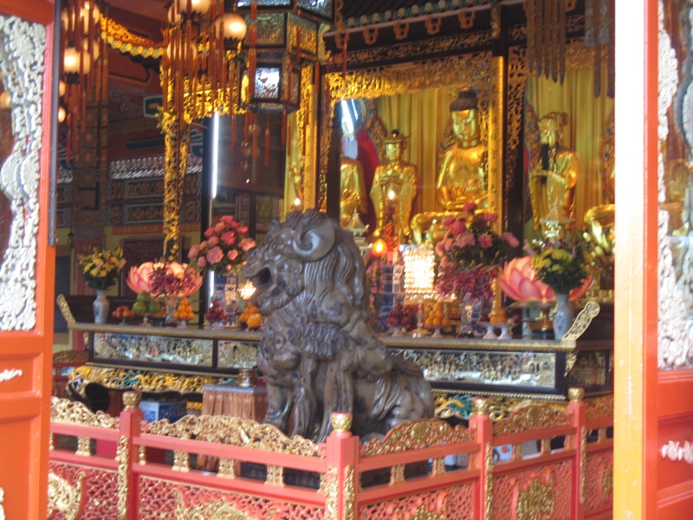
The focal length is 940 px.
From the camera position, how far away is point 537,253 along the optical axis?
4270 millimetres

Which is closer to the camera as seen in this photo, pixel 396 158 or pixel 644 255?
pixel 644 255

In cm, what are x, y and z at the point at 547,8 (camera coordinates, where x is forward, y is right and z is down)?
(520, 111, -139)

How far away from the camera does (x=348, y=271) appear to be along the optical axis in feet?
9.67

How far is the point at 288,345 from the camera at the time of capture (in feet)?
9.55

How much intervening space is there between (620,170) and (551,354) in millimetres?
2076

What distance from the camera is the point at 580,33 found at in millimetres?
5789

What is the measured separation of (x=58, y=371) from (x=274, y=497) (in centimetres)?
381

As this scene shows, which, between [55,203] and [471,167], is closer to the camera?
[55,203]

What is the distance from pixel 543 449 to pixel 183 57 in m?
2.78

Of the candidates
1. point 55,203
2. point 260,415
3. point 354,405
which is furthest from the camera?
point 260,415

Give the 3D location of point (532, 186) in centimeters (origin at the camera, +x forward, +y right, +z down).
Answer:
(595, 117, -46)

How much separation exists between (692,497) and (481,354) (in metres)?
2.06

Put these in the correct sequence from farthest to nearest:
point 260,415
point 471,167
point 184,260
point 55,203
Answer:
point 184,260 > point 471,167 > point 260,415 > point 55,203

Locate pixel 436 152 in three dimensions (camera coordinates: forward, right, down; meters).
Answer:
(6.67, 0.64, -0.76)

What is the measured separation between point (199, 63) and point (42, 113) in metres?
4.39

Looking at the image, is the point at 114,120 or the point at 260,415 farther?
the point at 114,120

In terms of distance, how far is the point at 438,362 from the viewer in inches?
157

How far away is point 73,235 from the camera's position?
31.6 feet

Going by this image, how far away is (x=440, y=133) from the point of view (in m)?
6.65

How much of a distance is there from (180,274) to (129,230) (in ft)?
12.7

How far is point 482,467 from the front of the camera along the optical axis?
2.76 metres

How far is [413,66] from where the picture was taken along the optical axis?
21.2 feet
